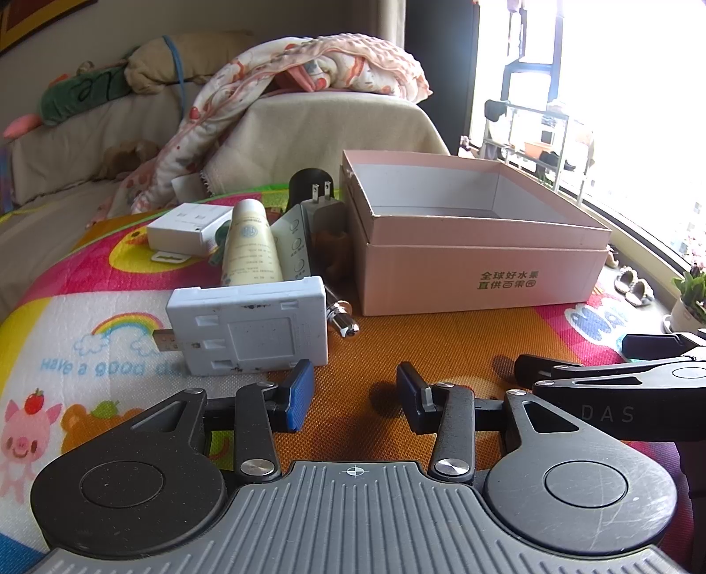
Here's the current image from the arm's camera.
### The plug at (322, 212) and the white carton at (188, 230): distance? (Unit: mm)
118

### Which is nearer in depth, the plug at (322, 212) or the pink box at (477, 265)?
pink box

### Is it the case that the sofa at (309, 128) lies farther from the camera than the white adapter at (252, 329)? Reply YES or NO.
YES

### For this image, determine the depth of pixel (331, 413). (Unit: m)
0.150

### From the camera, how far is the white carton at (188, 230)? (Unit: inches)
10.0

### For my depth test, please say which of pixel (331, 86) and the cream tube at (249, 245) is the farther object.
pixel (331, 86)

